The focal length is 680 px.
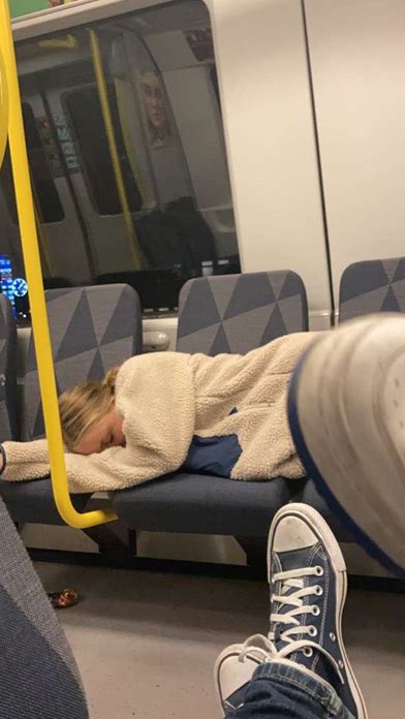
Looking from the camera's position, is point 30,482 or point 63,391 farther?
point 63,391

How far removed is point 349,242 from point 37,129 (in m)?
1.57

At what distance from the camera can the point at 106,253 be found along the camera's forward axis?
3.04 m

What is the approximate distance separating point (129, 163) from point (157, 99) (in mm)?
298

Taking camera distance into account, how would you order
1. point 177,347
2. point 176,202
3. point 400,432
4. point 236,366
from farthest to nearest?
point 176,202
point 177,347
point 236,366
point 400,432

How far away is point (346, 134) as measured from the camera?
228 centimetres

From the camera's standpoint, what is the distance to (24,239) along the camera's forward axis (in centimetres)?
149

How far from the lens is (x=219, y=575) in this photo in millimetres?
2202

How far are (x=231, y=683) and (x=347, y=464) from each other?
0.83 metres

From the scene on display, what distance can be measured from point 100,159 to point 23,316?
0.79m

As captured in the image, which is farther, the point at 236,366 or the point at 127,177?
the point at 127,177

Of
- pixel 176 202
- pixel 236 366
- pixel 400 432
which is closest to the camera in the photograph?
pixel 400 432

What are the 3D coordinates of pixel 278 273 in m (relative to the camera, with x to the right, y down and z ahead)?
(0.25, -0.29, 2.27)

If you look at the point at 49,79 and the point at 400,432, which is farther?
the point at 49,79

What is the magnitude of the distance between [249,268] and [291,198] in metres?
0.30

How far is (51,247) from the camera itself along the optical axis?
3.17 meters

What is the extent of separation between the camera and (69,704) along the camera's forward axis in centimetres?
59

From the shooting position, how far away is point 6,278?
10.4 feet

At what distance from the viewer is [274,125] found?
2360mm

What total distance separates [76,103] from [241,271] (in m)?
1.10

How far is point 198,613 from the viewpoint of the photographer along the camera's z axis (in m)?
2.02

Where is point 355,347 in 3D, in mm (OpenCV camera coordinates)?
(153, -12, 677)

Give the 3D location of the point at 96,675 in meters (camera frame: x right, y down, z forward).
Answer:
(-0.29, 0.85, 1.84)
